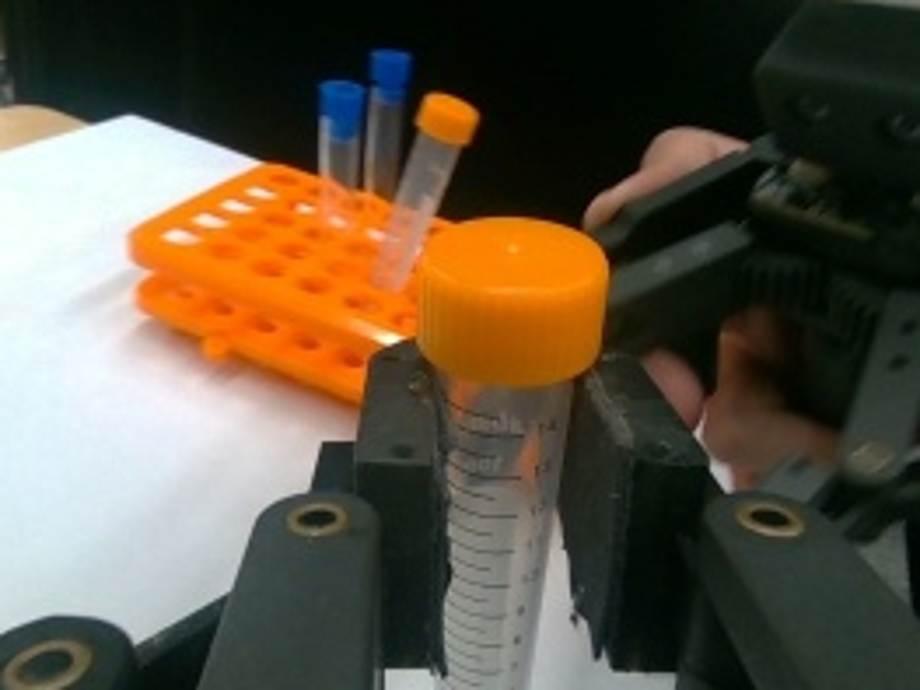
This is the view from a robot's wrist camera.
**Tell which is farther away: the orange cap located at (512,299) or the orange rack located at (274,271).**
I'd go with the orange rack.

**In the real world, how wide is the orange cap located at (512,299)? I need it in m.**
roughly 0.022 metres

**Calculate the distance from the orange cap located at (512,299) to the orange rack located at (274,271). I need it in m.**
0.262 metres or so.

